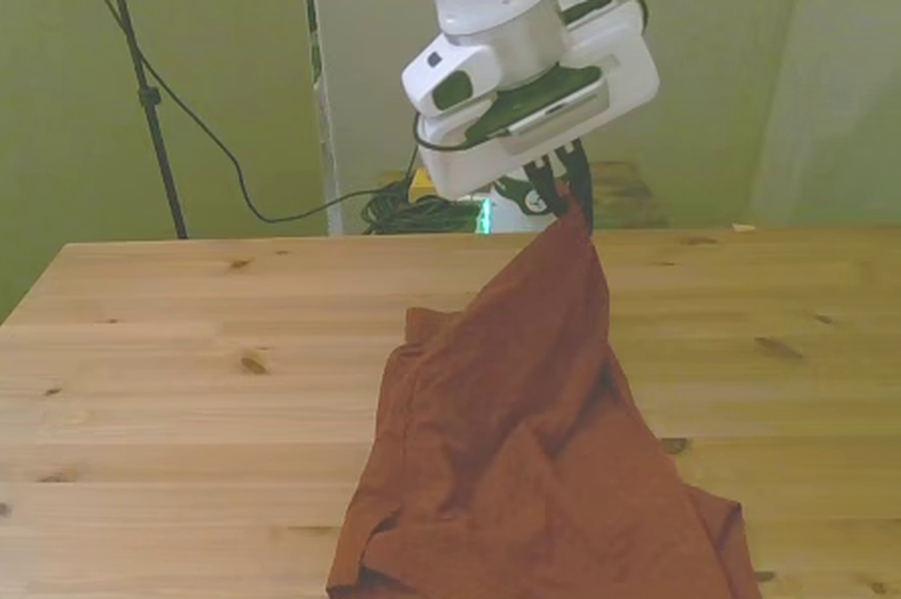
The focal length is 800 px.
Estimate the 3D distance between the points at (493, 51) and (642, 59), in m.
0.132
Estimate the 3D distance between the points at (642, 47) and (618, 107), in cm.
4.9
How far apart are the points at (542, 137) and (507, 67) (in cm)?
8.1
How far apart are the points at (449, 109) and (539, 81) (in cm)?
7.1
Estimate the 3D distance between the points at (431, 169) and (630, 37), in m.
0.182
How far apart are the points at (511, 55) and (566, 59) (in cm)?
5.9
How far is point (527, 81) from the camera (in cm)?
59.9
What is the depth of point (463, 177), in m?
0.644
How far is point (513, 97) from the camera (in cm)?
61.9
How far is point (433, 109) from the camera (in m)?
0.593
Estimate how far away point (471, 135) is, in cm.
62.8
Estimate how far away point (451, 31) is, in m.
0.576
